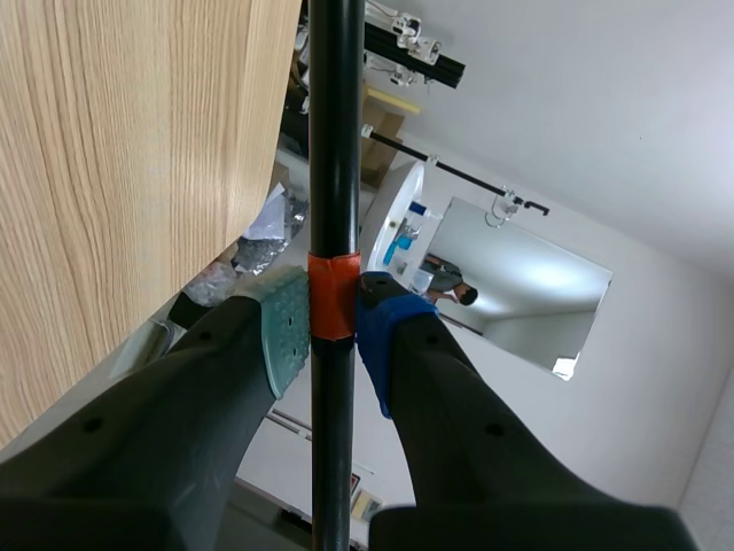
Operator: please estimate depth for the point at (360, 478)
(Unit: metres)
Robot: 2.168 m.
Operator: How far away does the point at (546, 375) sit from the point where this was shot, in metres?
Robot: 2.211 m.
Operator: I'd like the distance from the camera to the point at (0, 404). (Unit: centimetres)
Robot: 25.4 cm.
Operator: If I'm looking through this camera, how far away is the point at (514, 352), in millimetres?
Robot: 2234 mm.
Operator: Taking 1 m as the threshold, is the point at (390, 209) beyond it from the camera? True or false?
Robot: True.
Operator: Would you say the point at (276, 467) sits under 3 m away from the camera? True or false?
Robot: True.
